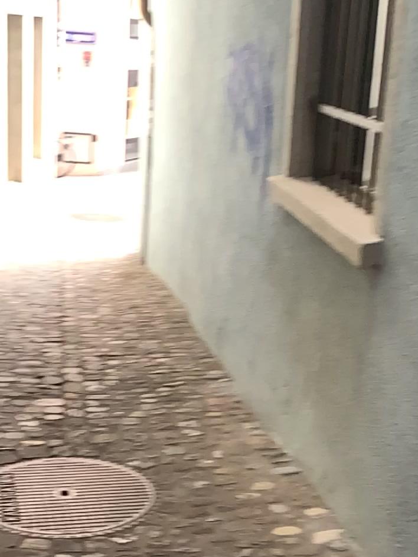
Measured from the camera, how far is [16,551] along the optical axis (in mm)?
3046

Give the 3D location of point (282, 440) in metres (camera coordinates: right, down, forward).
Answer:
(0.32, 0.70, 4.05)

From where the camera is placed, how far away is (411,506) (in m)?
2.70

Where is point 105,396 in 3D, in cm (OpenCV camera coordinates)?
(-51, 58, 467)

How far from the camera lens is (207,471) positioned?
3781 mm

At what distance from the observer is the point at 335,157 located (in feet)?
13.1

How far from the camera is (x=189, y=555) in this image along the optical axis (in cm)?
307

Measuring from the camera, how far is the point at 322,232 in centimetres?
319

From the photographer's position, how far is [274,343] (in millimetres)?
4193

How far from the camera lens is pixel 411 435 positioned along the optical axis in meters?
2.75

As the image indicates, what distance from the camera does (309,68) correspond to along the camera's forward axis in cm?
415

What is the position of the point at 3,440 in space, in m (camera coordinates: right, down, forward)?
(-0.87, 0.69, 3.99)
